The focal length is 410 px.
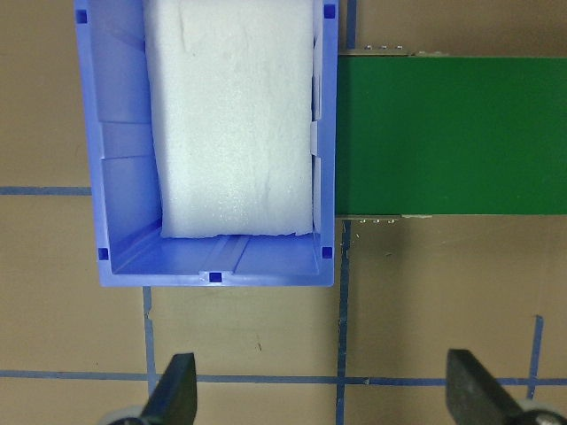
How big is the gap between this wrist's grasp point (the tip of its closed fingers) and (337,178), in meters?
0.251

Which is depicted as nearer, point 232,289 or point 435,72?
point 435,72

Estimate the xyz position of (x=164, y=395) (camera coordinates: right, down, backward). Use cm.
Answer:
(-3.5, 5.2, -11.7)

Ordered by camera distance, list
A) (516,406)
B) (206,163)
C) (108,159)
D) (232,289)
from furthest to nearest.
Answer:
1. (232,289)
2. (206,163)
3. (108,159)
4. (516,406)

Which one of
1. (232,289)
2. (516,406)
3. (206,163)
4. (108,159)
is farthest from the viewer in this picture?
(232,289)

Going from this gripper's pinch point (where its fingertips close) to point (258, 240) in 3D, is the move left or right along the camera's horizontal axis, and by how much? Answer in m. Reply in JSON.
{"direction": "left", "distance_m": 0.042}

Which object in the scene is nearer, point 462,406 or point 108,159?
point 462,406

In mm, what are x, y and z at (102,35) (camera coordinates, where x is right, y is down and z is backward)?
(-152, -145, -335)

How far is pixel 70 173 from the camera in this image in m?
0.467

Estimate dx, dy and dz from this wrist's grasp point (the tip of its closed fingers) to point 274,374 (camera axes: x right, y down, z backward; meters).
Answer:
(-0.028, 0.145, -0.351)

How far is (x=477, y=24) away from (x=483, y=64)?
0.091 metres

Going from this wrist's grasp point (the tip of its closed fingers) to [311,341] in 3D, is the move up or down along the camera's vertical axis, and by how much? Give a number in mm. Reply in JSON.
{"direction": "down", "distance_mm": 100}

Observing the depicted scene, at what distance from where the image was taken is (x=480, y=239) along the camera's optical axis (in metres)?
0.477

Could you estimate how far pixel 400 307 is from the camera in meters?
0.493

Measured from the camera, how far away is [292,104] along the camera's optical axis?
40.9 centimetres

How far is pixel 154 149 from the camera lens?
1.398 feet

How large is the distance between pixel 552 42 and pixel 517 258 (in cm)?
24.0

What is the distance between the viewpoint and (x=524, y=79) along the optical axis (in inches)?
14.69

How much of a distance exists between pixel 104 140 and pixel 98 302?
0.803 feet

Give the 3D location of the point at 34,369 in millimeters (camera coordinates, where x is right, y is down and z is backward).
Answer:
(-318, 199, -514)

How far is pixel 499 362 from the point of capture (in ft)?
1.661

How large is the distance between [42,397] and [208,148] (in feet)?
1.297

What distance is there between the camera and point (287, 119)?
16.22 inches

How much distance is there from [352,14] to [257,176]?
0.650 ft

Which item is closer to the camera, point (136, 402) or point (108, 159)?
point (108, 159)

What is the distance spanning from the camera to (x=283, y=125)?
413 mm

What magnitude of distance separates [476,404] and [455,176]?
0.987ft
